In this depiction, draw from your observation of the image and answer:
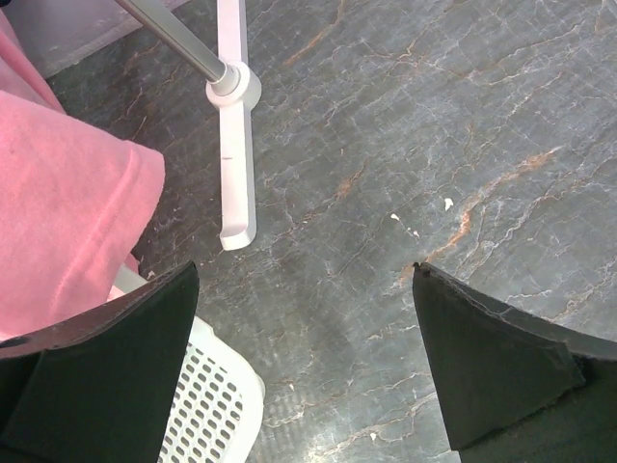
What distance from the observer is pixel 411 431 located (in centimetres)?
29.8

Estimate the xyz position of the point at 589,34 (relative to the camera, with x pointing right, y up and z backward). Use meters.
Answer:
(0.246, 0.173, -0.326)

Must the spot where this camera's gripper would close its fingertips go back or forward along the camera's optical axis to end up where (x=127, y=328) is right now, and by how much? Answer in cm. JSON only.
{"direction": "back", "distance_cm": 5.7}

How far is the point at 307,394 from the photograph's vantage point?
1.081ft

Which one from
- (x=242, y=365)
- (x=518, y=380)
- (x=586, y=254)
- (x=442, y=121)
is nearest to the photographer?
(x=518, y=380)

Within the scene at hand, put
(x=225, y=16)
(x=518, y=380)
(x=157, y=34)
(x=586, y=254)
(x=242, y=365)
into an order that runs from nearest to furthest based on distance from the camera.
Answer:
(x=518, y=380) → (x=242, y=365) → (x=586, y=254) → (x=157, y=34) → (x=225, y=16)

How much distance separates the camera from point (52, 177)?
0.156m

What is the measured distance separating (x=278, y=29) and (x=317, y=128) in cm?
14.5

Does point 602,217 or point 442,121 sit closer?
point 602,217

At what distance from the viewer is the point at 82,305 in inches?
6.25

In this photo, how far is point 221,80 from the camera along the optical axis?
0.390 metres

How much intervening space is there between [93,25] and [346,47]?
35.6cm

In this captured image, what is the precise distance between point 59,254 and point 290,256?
229mm

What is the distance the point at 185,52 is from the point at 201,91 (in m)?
0.108

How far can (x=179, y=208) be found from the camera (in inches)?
16.54

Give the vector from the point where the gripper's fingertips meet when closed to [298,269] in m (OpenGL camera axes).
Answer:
(-0.008, -0.018, -0.210)

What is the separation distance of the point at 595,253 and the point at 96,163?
1.127ft

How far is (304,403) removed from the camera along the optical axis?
32.8 cm

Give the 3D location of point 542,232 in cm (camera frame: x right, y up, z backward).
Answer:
(18.9, 0.0, -30.2)

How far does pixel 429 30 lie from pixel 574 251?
0.249 m

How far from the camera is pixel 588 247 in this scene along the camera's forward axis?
28.9 cm

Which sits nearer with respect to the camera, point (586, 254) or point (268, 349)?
point (586, 254)

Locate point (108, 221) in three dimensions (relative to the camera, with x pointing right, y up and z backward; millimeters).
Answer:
(-96, 5, -179)

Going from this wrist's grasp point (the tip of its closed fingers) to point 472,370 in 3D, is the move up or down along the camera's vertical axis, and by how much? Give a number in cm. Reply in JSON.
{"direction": "down", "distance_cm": 1.9}

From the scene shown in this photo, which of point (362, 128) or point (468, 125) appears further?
point (362, 128)

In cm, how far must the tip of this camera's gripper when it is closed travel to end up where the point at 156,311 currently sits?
5.8

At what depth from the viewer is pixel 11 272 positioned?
0.438 feet
